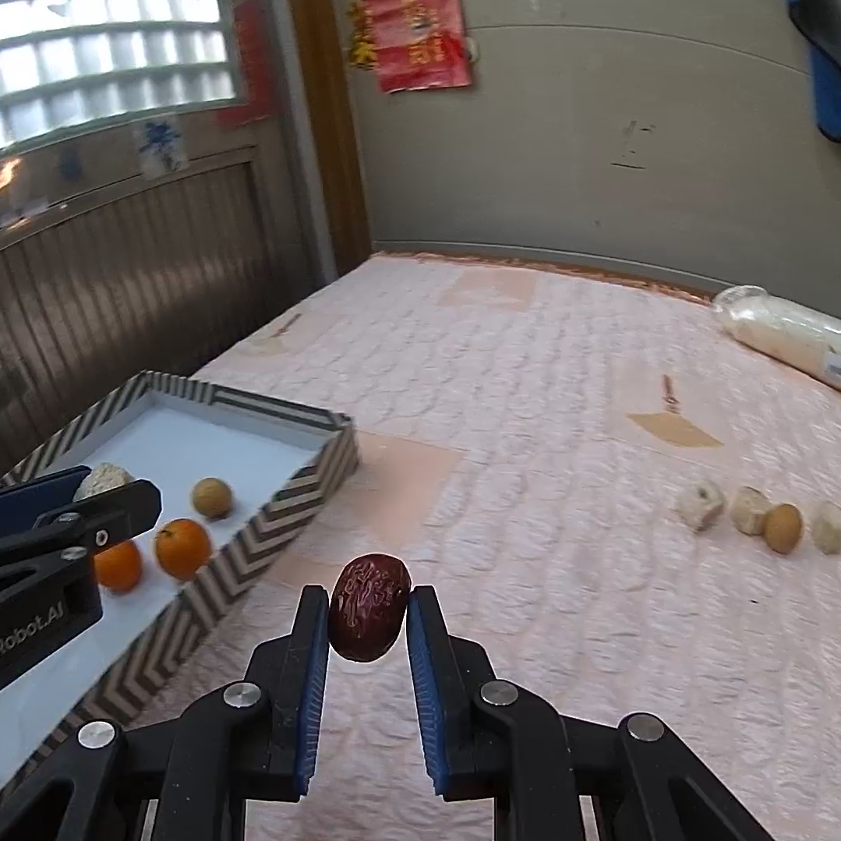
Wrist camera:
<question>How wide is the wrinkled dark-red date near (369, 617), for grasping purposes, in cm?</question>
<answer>Close to 1.8 centimetres.</answer>
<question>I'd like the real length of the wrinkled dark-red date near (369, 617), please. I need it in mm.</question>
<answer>About 27 millimetres.</answer>
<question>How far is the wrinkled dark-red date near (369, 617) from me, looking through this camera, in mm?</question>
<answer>The camera is 109 millimetres from the wrinkled dark-red date near (369, 617).</answer>
